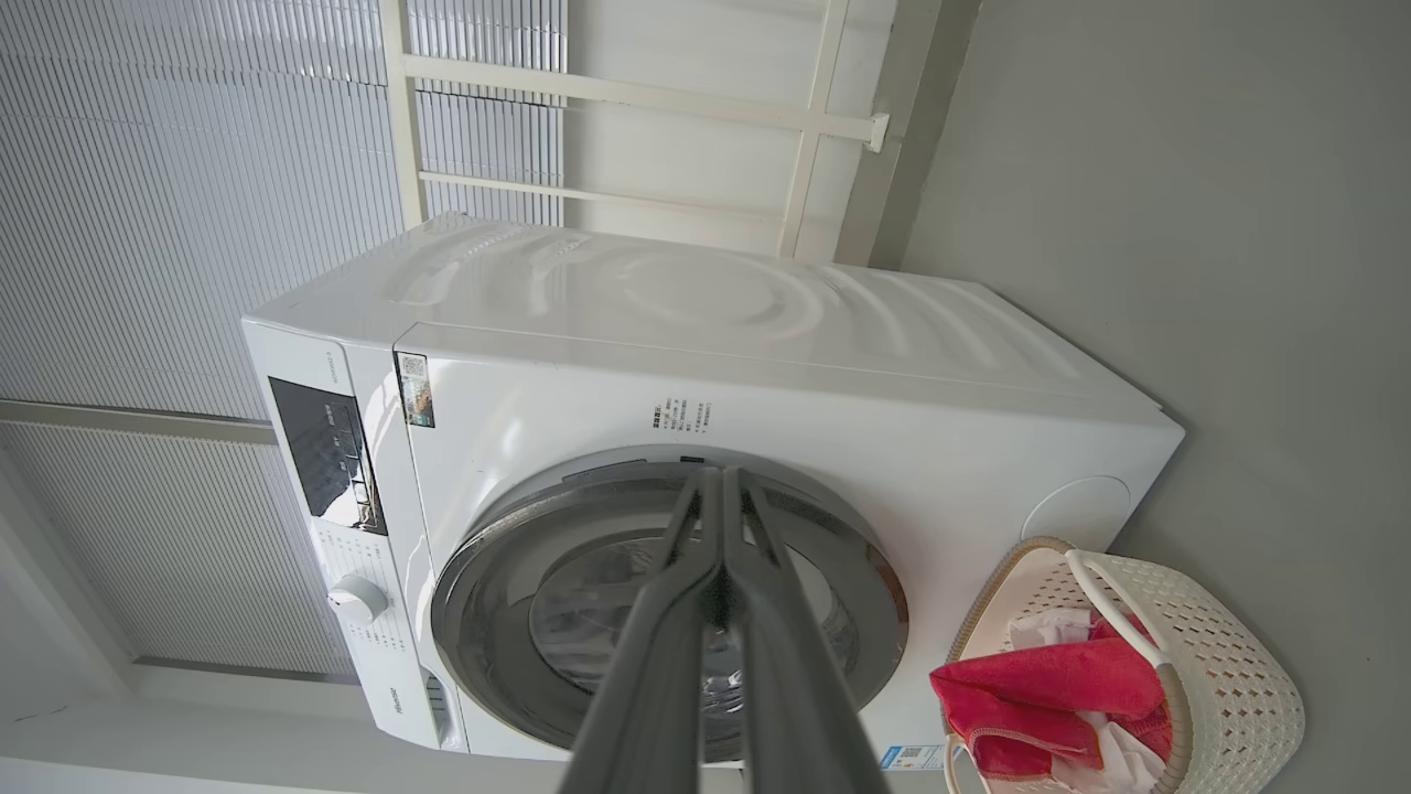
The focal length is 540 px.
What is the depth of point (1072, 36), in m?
0.70
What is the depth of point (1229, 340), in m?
0.47
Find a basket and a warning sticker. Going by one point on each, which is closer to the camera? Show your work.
Basket: at (1231, 693), depth ≈ 35.8 cm
Warning sticker: at (678, 415), depth ≈ 44.9 cm
Compare the depths: 35.8 < 44.9
Closer: basket
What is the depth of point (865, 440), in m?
0.47
